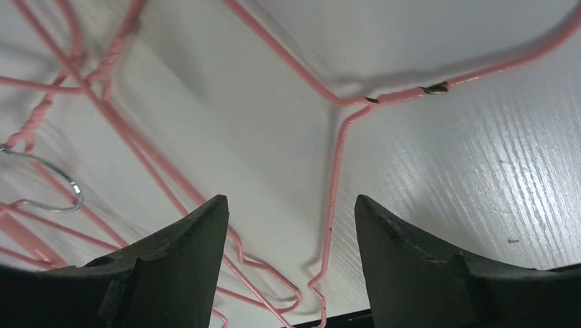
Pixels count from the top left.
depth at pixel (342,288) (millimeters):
248
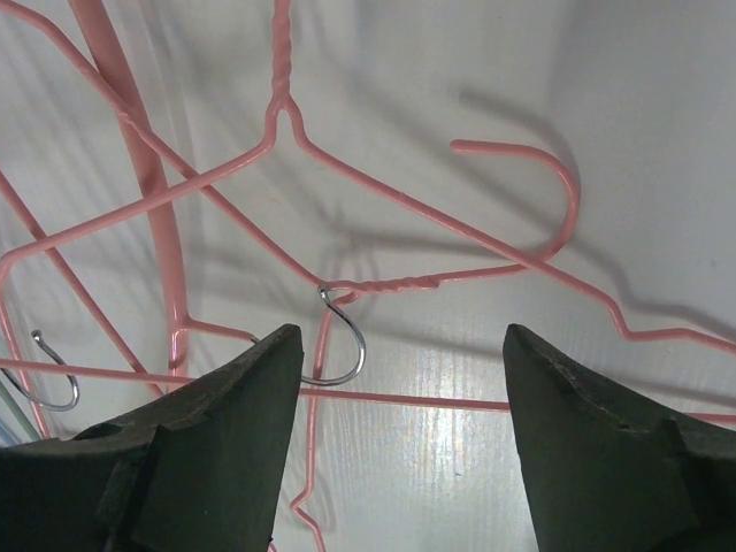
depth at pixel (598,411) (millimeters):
80
